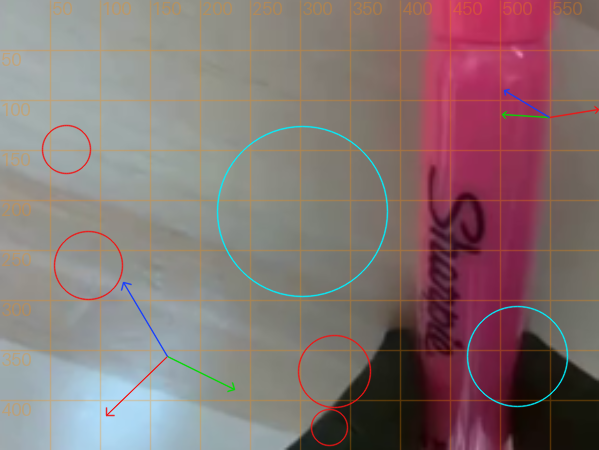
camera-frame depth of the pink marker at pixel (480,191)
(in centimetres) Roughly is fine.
From the look of it, the pink marker at pixel (480,191) is 7 cm from the camera.
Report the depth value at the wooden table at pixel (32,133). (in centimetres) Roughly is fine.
The wooden table at pixel (32,133) lies at roughly 10 cm from the camera.
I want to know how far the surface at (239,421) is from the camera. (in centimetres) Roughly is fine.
The surface at (239,421) sits 12 cm from the camera.
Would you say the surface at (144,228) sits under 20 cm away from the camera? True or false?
true
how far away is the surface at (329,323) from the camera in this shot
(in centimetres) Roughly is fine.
In camera coordinates, the surface at (329,323) has a depth of 10 cm.
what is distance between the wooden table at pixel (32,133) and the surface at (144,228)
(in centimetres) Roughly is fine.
The distance separating the wooden table at pixel (32,133) and the surface at (144,228) is roughly 2 cm.
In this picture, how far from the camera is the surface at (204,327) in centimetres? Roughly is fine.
Seen from the camera, the surface at (204,327) lies at a depth of 11 cm.
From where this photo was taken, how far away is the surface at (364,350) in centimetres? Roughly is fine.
From the viewpoint of this photo, the surface at (364,350) is 11 cm away.
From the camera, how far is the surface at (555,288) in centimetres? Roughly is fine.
The camera sees the surface at (555,288) at a depth of 9 cm.
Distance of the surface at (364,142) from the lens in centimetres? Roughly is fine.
The camera sees the surface at (364,142) at a depth of 9 cm.
